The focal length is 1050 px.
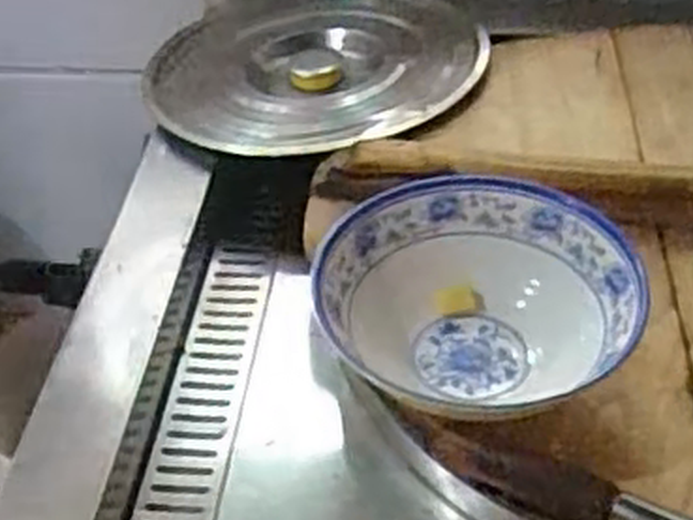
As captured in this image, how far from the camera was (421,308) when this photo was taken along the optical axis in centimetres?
68.4

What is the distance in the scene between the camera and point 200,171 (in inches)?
34.47

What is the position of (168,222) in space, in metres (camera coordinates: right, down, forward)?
(-0.140, -0.029, 0.817)

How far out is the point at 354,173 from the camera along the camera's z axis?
794 mm

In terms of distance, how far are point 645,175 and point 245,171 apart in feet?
1.050

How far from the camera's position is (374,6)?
1.075 m

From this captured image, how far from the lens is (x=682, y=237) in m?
0.756

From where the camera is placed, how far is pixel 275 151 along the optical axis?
861mm

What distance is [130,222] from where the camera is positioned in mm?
821

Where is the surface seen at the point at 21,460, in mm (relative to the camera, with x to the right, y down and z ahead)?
(-202, 125, 648)

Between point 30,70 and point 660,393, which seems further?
point 30,70

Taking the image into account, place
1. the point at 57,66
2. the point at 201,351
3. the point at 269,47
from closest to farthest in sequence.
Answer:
the point at 201,351 < the point at 269,47 < the point at 57,66

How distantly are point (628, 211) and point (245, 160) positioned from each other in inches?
12.26

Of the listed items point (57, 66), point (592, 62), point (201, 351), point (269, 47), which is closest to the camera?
point (201, 351)

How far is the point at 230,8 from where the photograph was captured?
110.1 centimetres

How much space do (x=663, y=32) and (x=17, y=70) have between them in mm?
718

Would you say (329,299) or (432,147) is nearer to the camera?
(329,299)

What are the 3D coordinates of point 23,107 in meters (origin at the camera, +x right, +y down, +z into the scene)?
(-0.398, -0.187, 1.277)

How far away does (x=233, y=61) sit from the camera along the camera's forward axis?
101.3 cm

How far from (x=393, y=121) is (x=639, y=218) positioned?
0.219 meters

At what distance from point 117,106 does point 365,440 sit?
0.664 metres

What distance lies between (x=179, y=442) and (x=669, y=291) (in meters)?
0.351

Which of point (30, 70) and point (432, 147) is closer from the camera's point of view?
point (432, 147)
